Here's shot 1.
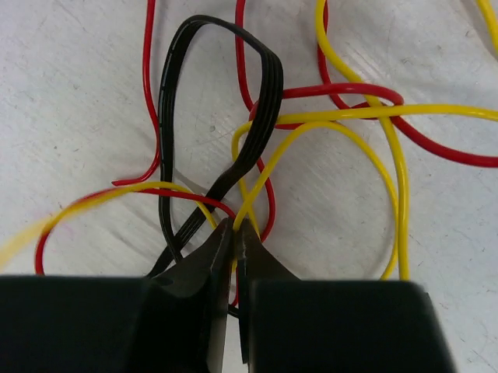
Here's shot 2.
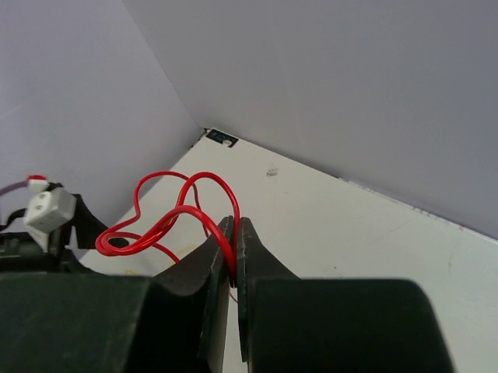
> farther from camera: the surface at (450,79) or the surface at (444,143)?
The surface at (444,143).
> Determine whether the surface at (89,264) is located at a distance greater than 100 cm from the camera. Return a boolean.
False
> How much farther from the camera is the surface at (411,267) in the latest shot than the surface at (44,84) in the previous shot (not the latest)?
35.0 cm.
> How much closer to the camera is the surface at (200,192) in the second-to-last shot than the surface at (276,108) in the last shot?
46.5 cm.
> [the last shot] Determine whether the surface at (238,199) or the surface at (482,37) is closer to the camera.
The surface at (482,37).
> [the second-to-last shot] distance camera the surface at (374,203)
13.4 cm.
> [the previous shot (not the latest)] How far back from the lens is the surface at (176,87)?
12.8 cm.
